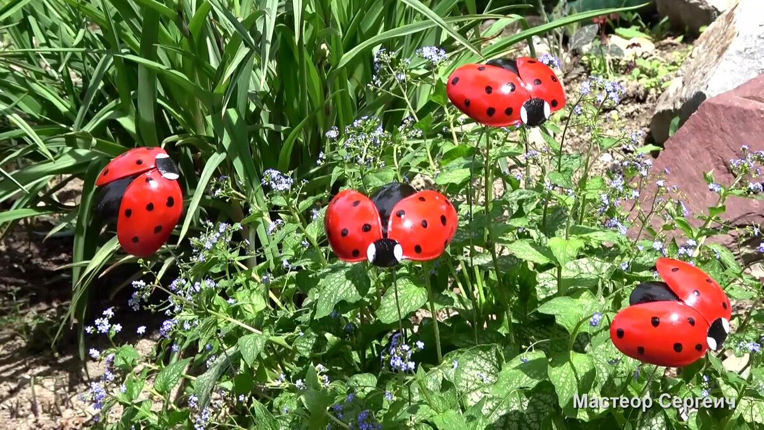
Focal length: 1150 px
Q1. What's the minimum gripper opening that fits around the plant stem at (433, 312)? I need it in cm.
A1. 0.4

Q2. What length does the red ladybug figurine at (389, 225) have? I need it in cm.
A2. 10.2

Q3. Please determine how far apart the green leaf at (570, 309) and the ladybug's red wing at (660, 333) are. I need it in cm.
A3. 11.9

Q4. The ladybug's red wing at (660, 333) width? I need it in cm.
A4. 4.5

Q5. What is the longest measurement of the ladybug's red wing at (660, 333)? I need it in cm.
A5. 6.8

